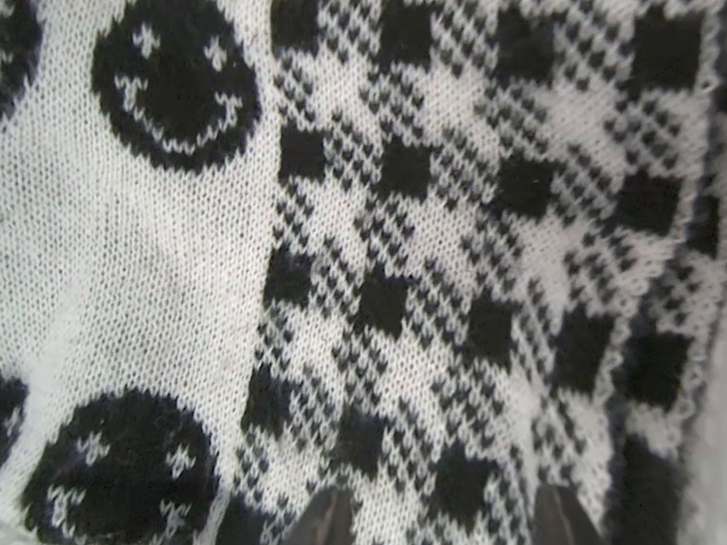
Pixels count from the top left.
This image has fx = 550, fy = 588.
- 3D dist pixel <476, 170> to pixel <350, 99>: 4.8 cm
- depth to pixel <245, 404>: 21.4 cm
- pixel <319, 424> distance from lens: 19.6 cm
